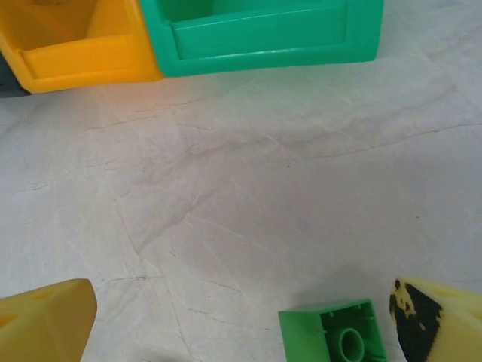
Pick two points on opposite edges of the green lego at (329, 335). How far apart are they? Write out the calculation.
True size: about 4.1 cm
Edges: (284, 340), (378, 330)
Size in pixels = sqrt((378 - 284)^2 + (340 - 330)^2) = 95 px
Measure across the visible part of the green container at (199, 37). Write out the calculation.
True size: about 11.9 cm
Edges: (151, 38), (379, 38)
Size in pixels = 379 - 151 = 228 px
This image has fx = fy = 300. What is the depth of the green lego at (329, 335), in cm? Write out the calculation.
Depth = focal length * true size / size in pixels = 300 * 4.1 / 95 = 12.9 cm
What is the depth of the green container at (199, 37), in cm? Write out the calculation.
Depth = focal length * true size / size in pixels = 300 * 11.9 / 228 = 15.7 cm
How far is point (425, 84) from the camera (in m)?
0.156
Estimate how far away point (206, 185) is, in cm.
18.3
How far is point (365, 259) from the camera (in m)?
0.143
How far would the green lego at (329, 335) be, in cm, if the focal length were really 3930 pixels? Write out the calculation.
Depth = focal length * true size / size in pixels = 3930 * 4.1 / 95 = 169.6 cm
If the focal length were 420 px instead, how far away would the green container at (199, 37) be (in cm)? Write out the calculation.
Depth = focal length * true size / size in pixels = 420 * 11.9 / 228 = 21.9 cm
